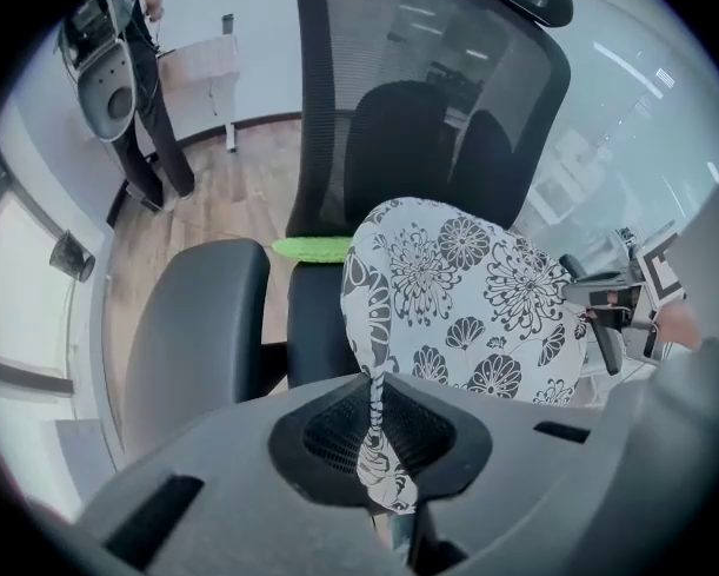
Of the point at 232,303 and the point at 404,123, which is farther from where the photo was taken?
the point at 404,123

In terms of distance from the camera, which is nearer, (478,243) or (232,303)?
(232,303)

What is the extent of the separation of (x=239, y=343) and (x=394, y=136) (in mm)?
277

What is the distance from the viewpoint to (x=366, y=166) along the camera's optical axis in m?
0.216

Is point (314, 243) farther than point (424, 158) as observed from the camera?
Yes

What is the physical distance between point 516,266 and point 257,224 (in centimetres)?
102.8

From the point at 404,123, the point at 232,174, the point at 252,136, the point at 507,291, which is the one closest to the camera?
the point at 404,123

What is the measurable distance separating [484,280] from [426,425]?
21.2cm

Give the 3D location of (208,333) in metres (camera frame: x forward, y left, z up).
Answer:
(0.074, 0.076, -0.023)

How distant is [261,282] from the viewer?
10.5 cm

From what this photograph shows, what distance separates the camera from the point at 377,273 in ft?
0.401

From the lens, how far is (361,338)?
0.366ft

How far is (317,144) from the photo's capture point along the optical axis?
0.182 m

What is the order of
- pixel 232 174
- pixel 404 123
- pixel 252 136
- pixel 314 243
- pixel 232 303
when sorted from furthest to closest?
pixel 252 136
pixel 232 174
pixel 314 243
pixel 404 123
pixel 232 303

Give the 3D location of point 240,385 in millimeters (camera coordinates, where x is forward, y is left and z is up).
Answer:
(70, 57, -46)

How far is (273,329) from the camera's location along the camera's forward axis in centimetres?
65.5

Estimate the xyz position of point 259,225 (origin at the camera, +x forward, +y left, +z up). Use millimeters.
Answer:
(828, 517, 320)

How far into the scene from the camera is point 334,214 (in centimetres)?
26.4

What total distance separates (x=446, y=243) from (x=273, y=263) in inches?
29.39

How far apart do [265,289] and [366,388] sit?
88mm

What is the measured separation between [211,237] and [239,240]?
97.1cm

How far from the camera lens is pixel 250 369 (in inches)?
3.13

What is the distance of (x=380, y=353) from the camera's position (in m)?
0.106
